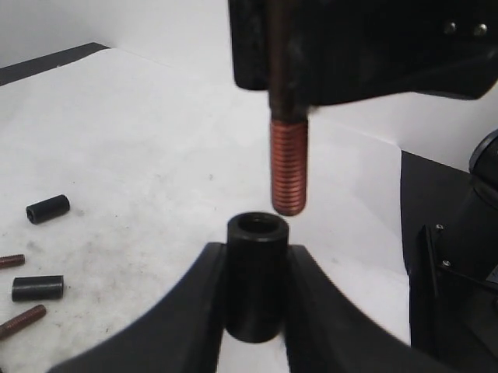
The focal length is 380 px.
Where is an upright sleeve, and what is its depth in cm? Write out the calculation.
Pixel: (257, 242)
Endpoints: (251, 343), (259, 212)
Size in pixels = √((259 - 251)² + (343 - 212)²) = 131 px
Physical size ≈ 3.7 cm
Depth = focal length × physical size / size in pixels = 380 × 3.7 / 131 = 10.7 cm
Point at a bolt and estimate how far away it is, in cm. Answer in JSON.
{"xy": [288, 166], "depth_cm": 9.7}
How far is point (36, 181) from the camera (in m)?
0.413
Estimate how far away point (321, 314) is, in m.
0.078
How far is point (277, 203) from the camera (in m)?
0.104
